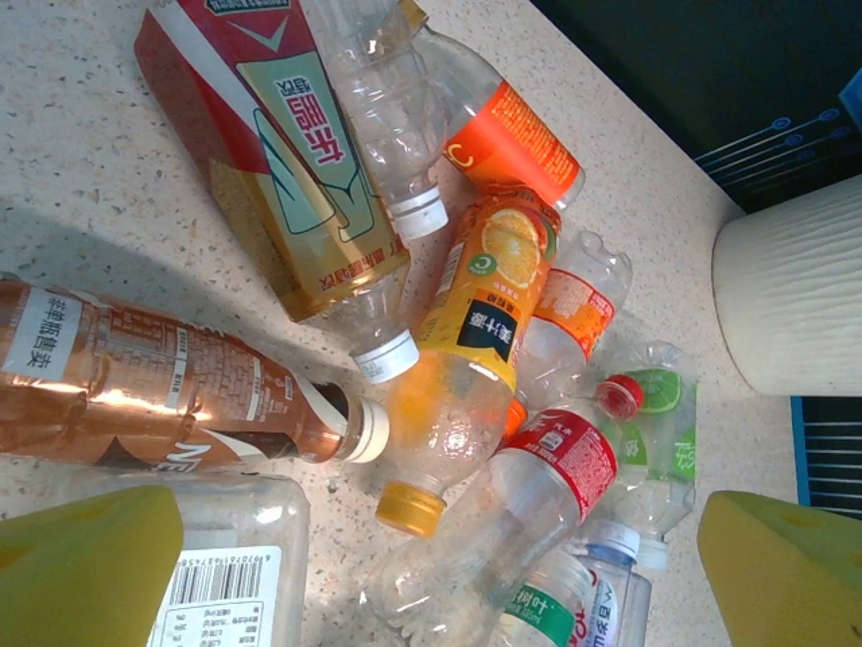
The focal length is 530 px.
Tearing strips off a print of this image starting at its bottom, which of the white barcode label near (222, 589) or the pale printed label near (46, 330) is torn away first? the white barcode label
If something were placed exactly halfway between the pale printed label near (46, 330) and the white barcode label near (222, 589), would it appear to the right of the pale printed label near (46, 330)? yes
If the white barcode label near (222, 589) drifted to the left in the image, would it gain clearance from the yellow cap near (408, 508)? yes
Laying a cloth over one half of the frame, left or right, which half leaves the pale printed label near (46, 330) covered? left
